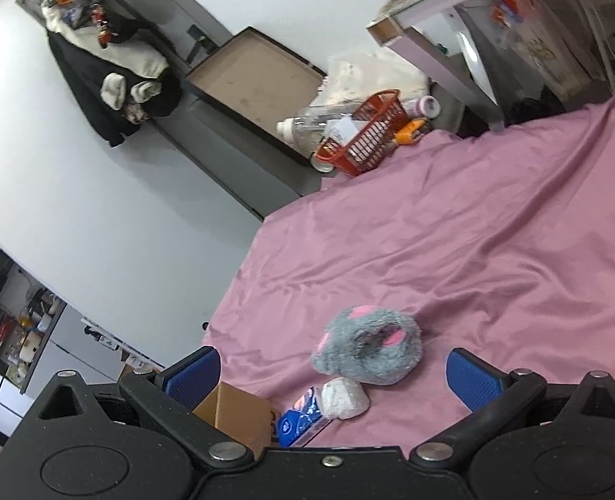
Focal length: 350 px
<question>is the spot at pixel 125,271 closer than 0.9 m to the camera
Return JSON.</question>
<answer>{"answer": false}</answer>
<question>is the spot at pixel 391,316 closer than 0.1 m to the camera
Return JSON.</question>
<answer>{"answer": false}</answer>
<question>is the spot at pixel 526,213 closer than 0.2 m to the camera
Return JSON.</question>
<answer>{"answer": false}</answer>
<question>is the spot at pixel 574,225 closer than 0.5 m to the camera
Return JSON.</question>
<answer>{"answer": true}</answer>
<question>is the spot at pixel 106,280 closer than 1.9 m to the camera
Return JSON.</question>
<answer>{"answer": true}</answer>
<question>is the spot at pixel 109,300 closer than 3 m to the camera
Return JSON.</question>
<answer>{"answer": true}</answer>
